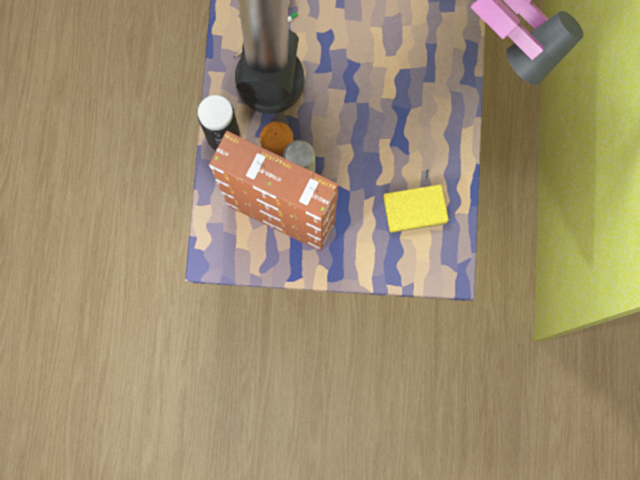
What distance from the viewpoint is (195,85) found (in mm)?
2482

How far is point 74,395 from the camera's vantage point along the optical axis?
234.6cm

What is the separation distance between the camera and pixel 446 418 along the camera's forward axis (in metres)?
2.338

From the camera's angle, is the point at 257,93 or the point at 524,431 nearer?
the point at 257,93

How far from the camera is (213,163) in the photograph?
1451mm

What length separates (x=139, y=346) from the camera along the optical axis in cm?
236.7

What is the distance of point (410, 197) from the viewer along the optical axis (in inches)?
68.09

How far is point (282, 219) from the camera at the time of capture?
160.9cm

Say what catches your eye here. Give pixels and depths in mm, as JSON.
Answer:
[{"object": "cup", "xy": [554, 46], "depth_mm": 1411}, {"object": "box", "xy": [275, 190], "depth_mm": 1444}]

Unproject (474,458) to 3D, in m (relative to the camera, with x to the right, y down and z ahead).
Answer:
(0.368, 0.521, 2.322)

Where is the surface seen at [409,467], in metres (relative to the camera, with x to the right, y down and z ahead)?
(0.213, 0.542, 2.318)

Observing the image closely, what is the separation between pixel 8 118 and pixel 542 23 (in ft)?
4.935

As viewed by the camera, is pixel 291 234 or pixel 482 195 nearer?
pixel 291 234

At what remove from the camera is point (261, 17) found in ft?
4.618

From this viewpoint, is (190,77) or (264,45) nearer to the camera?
(264,45)

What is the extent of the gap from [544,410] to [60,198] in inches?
51.07

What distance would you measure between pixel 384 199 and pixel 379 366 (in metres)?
0.731

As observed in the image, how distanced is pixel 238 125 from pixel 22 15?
1029 millimetres
